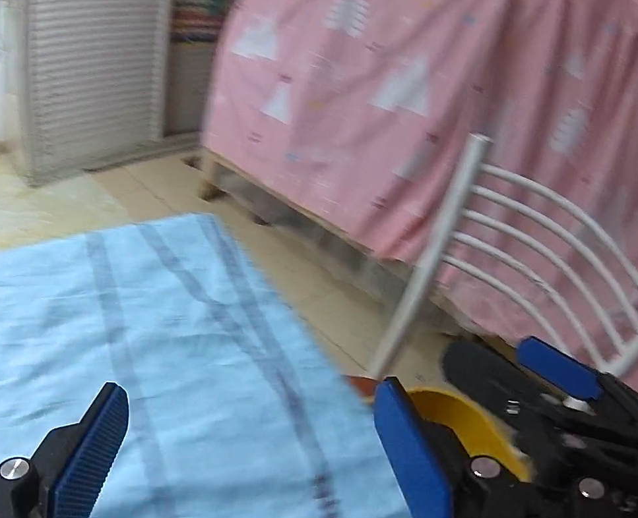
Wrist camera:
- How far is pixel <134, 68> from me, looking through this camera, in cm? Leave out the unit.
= 170.5
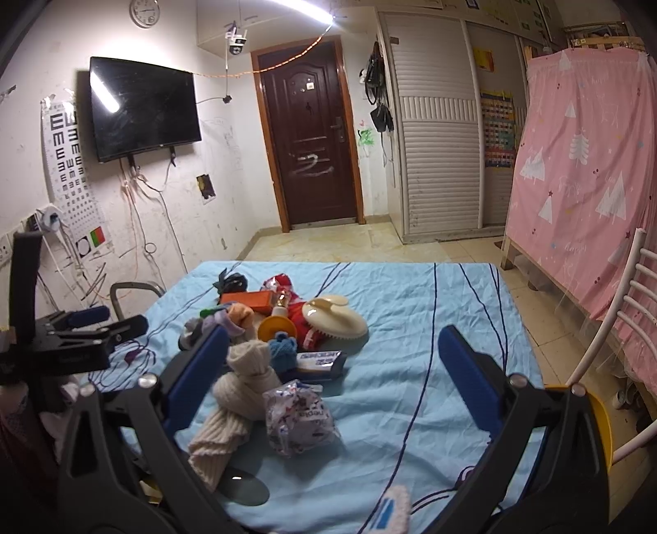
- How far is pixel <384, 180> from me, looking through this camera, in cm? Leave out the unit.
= 246.4
